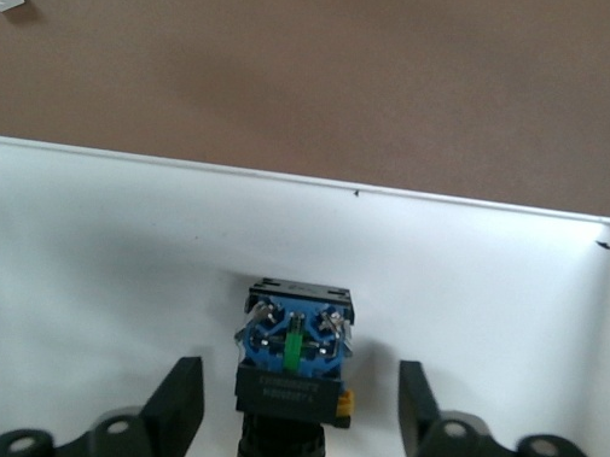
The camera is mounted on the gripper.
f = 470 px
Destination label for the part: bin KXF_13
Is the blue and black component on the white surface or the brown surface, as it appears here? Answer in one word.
White
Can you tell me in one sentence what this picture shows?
A blue and black component with a green strip in its middle sits in a white area between two black gripper fingers, with a brown surface beyond.
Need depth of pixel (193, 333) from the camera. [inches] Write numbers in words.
eight inches
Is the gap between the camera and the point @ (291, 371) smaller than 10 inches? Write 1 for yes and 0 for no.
1
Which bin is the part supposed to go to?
Bin KXF_13
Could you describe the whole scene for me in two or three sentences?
The lower part of the view is a white surface or tray with a thin raised edge, and a plain brown surface fills the area above it. Near the bottom centre is a black and blue part with a green strip, metal bits and a small yellow-orange piece on its side. Black gripper fingers come in on both sides of it.
